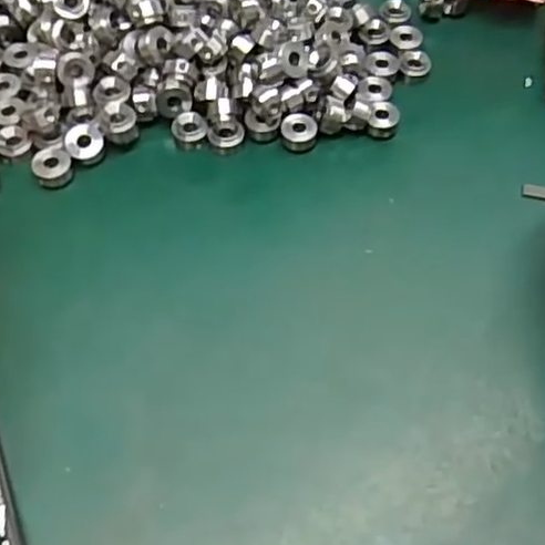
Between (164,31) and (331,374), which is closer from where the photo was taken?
(331,374)

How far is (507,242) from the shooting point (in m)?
0.375

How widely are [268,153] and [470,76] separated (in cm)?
13.1

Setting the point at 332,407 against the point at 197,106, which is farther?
the point at 197,106

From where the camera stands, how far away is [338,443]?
32.6cm

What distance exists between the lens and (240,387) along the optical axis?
1.113ft

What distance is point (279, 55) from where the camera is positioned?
40.1 centimetres

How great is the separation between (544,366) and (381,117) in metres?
0.157

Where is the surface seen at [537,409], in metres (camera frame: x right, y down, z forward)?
(0.116, 0.060, 0.330)

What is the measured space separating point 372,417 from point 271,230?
0.108 metres

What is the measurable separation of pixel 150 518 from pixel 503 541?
141mm

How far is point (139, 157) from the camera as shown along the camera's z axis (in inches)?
16.22

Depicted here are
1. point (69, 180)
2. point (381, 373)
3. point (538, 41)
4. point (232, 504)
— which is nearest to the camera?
point (232, 504)

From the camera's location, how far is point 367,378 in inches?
13.47

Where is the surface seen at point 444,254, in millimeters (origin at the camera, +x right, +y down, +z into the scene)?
(86, -9, 374)

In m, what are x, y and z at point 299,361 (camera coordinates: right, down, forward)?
(0.012, 0.040, 0.345)

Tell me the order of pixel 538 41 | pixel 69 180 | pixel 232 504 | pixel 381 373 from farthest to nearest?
1. pixel 538 41
2. pixel 69 180
3. pixel 381 373
4. pixel 232 504

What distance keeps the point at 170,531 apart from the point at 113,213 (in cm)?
16.3

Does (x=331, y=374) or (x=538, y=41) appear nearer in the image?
(x=331, y=374)

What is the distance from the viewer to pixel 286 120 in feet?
1.326

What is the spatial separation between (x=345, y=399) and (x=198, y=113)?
174 mm

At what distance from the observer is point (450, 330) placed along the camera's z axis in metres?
0.354

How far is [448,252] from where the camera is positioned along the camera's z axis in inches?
14.77
